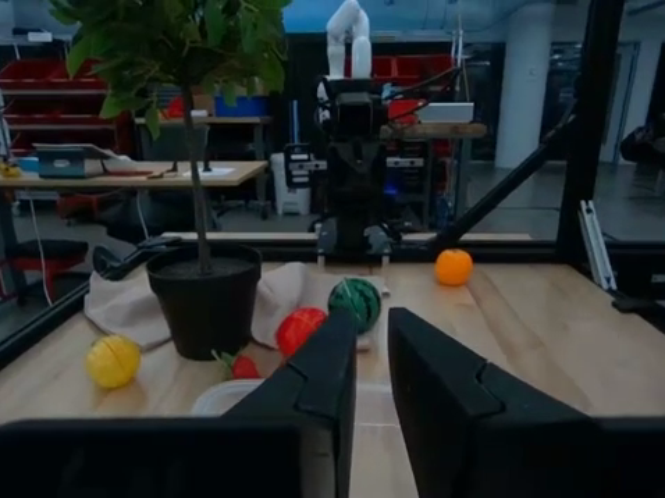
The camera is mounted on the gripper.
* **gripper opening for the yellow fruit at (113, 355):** 4.6 centimetres
